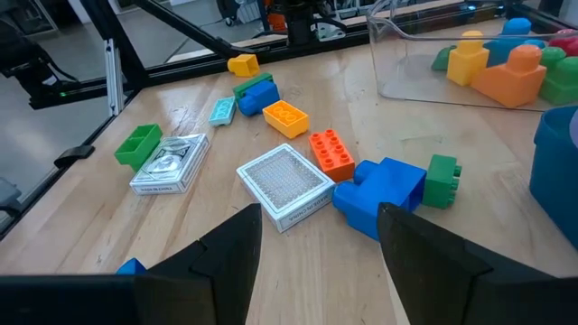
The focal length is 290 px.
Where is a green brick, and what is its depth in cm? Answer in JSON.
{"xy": [442, 179], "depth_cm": 22.9}
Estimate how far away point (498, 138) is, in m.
0.29
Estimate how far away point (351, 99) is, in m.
0.41
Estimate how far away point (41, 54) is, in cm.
63.3
